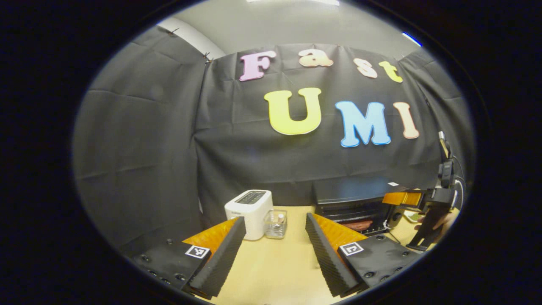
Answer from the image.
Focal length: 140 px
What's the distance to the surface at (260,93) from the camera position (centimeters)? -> 79.7 cm
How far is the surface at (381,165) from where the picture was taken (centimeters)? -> 60.1 cm
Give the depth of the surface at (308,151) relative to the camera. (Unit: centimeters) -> 70.5 cm
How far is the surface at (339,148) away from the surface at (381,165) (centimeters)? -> 30.7 cm
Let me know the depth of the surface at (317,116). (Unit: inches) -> 27.9 in
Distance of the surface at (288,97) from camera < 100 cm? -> Yep
